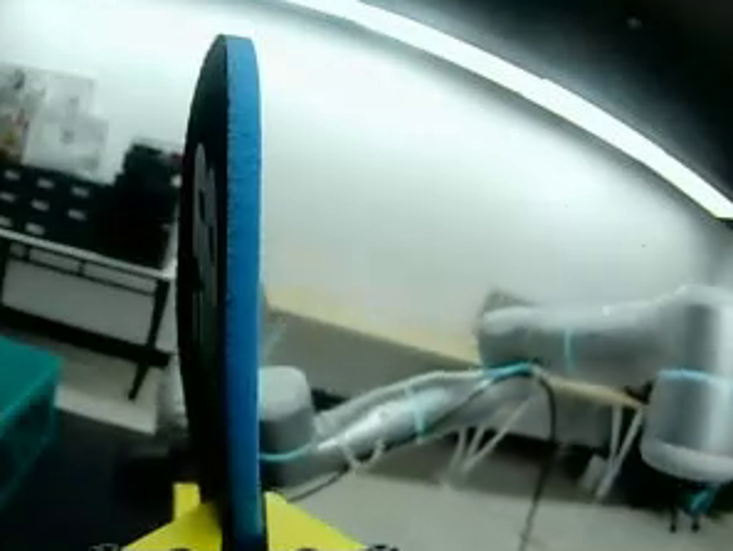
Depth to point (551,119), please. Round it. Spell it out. three hundred fifty-eight centimetres
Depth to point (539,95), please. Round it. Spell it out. three hundred ten centimetres
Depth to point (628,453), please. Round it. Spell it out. three hundred seventy-one centimetres
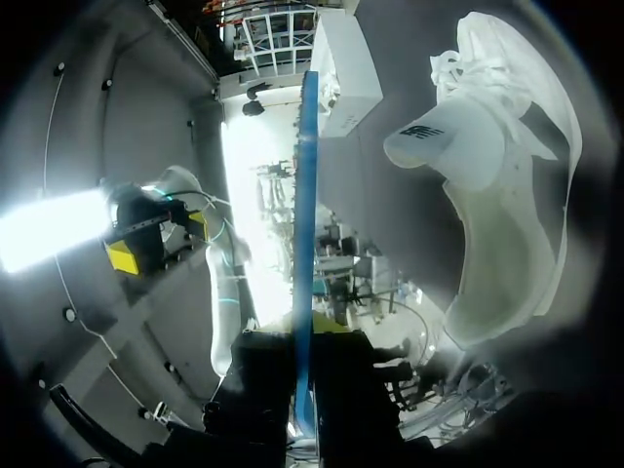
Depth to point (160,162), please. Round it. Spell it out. two hundred fifty-six centimetres
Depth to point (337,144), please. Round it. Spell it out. eighty-five centimetres
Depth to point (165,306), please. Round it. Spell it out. two hundred twenty-six centimetres
